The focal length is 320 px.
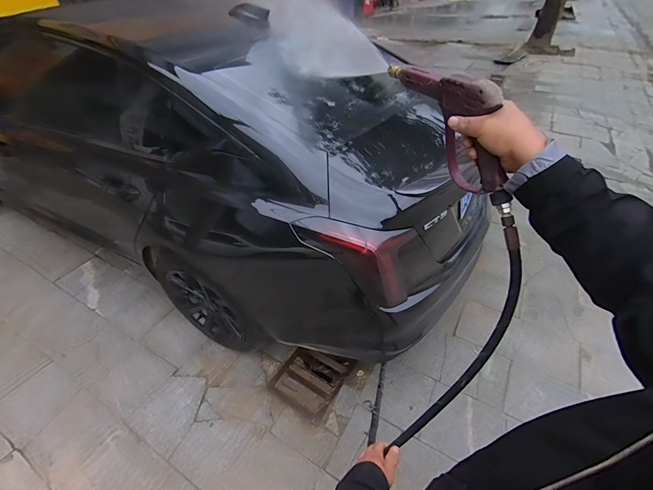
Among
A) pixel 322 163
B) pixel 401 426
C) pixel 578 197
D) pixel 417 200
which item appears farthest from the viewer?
pixel 401 426

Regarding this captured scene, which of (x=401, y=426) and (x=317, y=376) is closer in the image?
(x=401, y=426)

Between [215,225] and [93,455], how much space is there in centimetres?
139.9

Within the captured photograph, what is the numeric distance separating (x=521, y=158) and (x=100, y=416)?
6.646ft

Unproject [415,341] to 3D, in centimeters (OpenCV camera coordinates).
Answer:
(39.8, 42.8, 140.6)

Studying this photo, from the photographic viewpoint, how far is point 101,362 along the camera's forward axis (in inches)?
70.18

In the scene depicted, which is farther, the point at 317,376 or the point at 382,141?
the point at 382,141

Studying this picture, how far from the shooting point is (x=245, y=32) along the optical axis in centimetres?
154.3

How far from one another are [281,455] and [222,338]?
27.27 inches

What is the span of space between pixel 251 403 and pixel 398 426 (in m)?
0.72

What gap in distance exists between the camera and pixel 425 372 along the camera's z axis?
1.63 m

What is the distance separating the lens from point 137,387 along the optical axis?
167.5 cm

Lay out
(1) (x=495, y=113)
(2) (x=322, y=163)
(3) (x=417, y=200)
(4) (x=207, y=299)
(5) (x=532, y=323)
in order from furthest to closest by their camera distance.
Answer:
(5) (x=532, y=323), (4) (x=207, y=299), (2) (x=322, y=163), (3) (x=417, y=200), (1) (x=495, y=113)

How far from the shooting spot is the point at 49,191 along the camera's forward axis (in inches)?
79.17

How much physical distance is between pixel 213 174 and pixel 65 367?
1.35 meters

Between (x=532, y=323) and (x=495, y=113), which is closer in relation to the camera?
(x=495, y=113)

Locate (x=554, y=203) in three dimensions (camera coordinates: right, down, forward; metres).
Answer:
(0.303, -0.055, 0.419)

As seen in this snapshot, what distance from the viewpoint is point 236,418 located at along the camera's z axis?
152.6 centimetres

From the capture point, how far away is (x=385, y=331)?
4.145 ft

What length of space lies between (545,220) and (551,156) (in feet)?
0.28

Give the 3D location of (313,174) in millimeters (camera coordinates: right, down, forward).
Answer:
(-49, -270, 1211)

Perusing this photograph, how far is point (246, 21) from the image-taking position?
1.52 metres

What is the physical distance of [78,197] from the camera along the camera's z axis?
1891mm
